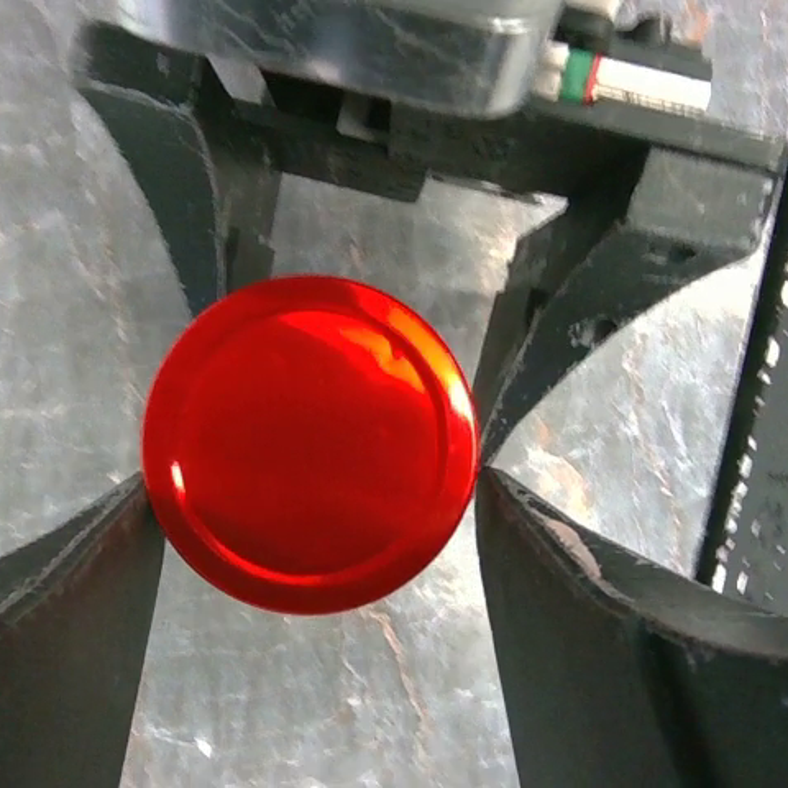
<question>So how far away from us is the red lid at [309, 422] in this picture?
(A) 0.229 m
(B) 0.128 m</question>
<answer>(B) 0.128 m</answer>
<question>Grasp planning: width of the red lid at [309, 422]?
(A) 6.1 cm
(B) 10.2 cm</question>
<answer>(A) 6.1 cm</answer>
